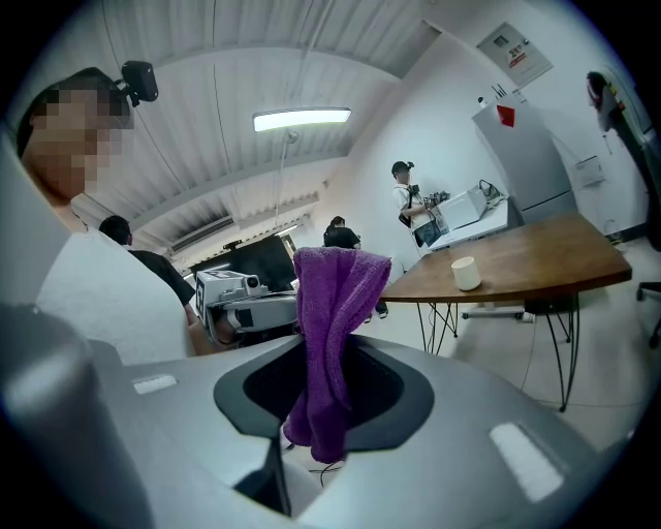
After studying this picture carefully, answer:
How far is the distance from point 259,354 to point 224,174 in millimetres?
2991

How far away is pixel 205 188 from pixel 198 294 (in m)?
2.755

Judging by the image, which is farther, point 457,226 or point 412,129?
point 412,129

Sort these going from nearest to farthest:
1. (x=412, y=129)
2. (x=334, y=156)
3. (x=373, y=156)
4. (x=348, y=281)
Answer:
(x=348, y=281)
(x=412, y=129)
(x=373, y=156)
(x=334, y=156)

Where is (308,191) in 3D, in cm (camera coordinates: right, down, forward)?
(-57.2, -195.4, 414.9)

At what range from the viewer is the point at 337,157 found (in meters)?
2.987

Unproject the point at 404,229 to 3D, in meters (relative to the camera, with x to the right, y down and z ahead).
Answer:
(1.368, -0.566, 2.631)

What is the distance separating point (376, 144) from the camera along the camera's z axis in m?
2.342

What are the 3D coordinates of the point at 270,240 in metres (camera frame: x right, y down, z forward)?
(-0.855, -0.306, 2.185)

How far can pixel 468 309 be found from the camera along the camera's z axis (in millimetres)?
1167

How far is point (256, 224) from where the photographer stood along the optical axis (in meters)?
3.948

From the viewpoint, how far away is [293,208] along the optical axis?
4.329m

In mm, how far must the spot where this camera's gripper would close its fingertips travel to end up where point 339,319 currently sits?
25

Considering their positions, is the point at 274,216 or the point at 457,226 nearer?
the point at 457,226

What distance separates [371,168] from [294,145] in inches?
57.96

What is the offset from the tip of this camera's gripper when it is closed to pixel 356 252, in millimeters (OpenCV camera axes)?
(27, -59, 2)

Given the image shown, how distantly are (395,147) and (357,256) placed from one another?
291.2 cm

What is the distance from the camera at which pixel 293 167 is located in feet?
9.260

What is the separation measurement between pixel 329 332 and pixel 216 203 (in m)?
3.587

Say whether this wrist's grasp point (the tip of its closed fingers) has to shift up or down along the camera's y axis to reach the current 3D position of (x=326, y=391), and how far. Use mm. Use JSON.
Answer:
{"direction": "down", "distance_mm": 30}

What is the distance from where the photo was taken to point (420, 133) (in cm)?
166.2

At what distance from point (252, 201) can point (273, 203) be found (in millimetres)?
652

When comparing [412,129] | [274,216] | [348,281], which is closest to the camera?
[348,281]

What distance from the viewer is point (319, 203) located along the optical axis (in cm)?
487.2

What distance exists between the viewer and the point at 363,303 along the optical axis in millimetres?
96

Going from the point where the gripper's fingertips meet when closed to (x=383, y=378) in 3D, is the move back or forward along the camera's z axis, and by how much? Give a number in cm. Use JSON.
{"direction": "back", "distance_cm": 4.6}

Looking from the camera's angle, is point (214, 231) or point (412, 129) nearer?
point (412, 129)
